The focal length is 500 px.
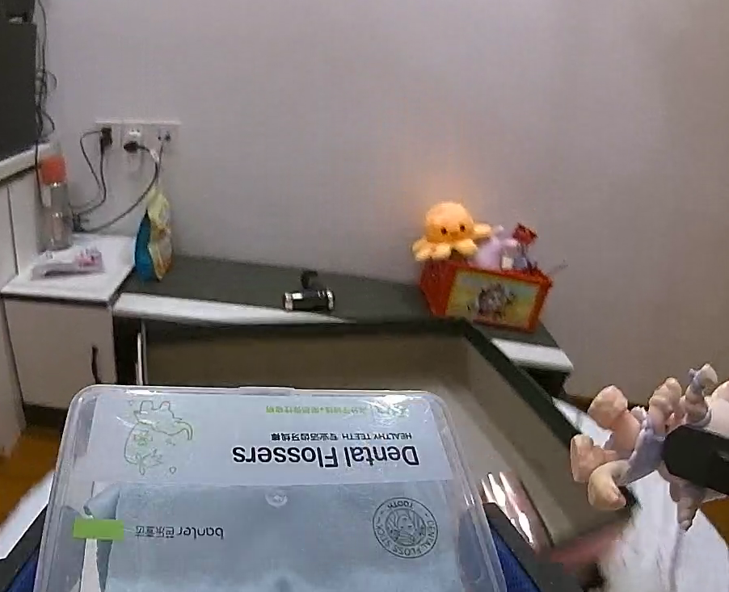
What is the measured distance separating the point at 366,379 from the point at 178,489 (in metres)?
0.336

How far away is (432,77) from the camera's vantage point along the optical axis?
128.0 cm

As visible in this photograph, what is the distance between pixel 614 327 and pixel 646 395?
1.389 ft

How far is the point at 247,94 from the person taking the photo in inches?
48.74

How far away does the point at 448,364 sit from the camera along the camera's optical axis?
17.49 inches

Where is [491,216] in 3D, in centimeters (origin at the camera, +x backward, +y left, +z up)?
(-146.4, -38.7, 24.3)

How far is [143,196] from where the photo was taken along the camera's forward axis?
4.226ft

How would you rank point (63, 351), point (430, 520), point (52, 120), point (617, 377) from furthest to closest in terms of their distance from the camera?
point (617, 377) > point (52, 120) > point (63, 351) > point (430, 520)

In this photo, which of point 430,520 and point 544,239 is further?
point 544,239

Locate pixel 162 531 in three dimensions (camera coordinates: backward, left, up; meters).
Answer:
(-0.075, 0.035, -0.041)

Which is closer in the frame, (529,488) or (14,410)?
(529,488)

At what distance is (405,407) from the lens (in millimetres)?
113

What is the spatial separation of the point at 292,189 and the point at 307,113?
0.219 m

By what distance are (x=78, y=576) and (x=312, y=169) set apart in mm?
1345

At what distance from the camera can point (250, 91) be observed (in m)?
1.236

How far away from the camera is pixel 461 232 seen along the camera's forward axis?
4.198 feet

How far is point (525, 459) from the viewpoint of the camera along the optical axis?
1.190ft
